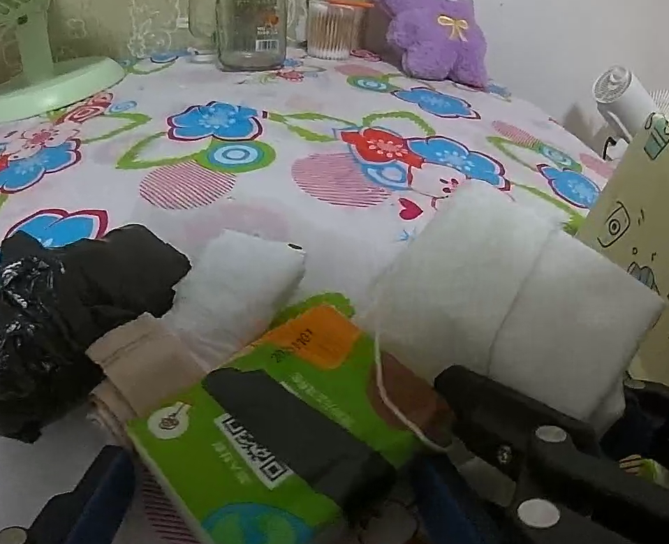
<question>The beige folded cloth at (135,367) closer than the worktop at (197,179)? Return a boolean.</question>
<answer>true</answer>
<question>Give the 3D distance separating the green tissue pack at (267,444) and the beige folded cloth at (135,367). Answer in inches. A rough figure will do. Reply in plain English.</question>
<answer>Roughly 2 inches in a straight line.</answer>
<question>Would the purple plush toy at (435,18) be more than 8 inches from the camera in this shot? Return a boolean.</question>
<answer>true</answer>
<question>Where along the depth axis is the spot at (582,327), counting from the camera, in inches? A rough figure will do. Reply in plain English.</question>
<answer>Looks like 4 inches.</answer>
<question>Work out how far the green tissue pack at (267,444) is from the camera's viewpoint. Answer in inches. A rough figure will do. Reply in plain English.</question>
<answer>Its depth is about 4 inches.</answer>
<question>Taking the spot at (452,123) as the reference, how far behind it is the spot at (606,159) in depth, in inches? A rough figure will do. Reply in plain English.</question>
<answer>11 inches.</answer>
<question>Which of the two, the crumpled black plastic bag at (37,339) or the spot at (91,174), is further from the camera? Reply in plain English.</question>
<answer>Probably the spot at (91,174).</answer>
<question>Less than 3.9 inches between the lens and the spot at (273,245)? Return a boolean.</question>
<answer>false</answer>
